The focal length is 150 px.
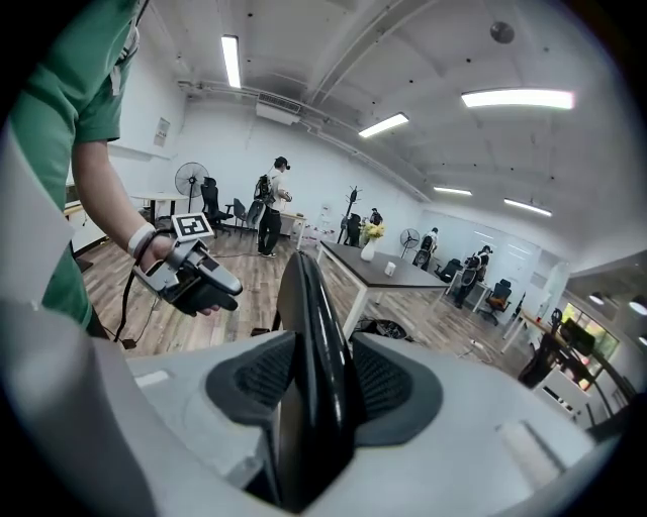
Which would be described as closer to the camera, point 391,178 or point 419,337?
point 419,337

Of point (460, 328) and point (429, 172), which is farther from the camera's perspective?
point (429, 172)

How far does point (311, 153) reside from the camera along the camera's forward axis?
3.625m

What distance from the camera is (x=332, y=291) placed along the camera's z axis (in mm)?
2205

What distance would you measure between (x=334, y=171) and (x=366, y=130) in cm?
163.7

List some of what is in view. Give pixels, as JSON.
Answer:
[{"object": "thin glossy black backrest", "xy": [314, 334]}]

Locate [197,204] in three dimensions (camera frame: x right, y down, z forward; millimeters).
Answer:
(-3173, -1337, 3021)

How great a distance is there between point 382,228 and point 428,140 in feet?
13.375

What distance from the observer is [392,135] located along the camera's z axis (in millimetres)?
3465

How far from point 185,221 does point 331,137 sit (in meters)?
4.150

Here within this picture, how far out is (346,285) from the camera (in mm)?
2546

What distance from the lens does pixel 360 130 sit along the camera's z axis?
2.905 meters

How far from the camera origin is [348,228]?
130.77 inches

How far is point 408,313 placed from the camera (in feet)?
7.079

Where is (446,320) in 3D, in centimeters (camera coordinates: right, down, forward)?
(216.5, 112.1, 219.0)

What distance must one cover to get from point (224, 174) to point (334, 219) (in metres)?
3.191

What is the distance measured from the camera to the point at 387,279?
0.968m
